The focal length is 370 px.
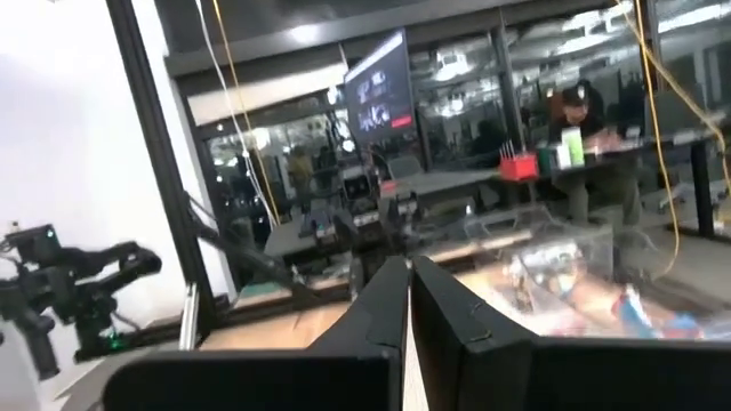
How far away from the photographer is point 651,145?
2.362m

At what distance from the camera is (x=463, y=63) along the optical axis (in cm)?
340.2

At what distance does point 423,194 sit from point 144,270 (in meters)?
0.796

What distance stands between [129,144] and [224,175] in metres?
1.215

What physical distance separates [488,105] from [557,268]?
320.6 centimetres

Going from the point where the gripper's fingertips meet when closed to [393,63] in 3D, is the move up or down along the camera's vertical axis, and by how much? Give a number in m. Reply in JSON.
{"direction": "up", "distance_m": 0.523}

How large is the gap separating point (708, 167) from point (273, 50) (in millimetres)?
3538

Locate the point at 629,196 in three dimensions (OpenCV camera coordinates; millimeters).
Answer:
(2029, -69, 2871)

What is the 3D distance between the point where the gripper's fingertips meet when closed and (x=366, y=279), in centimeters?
66.6

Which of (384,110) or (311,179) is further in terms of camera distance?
(311,179)

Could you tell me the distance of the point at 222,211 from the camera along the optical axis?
368.2 cm

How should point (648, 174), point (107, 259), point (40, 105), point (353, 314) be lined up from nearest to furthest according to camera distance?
point (353, 314) < point (107, 259) < point (40, 105) < point (648, 174)

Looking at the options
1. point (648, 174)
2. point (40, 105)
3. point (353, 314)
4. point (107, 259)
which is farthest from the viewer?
point (648, 174)

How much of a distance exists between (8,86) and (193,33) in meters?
1.663

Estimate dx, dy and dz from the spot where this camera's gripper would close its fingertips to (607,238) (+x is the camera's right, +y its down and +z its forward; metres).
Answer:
(0.325, 0.028, 0.413)

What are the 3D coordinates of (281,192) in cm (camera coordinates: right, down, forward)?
(-88.1, -13.1, 361.9)

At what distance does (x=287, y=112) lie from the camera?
3.472 metres

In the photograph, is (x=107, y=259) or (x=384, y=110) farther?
(x=384, y=110)

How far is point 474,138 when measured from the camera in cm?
352.1

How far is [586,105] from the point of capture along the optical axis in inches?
113.57

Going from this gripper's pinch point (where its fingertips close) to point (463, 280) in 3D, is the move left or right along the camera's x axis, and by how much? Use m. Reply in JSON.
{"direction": "right", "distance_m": 0.176}

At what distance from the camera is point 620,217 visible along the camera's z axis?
2981 millimetres

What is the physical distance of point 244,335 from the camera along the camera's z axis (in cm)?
71.4

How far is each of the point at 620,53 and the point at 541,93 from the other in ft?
2.413

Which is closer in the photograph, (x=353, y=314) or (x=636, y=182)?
(x=353, y=314)

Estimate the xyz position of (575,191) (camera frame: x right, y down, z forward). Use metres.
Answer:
(1.606, -0.114, 2.895)

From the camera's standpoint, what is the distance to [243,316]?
2.551ft
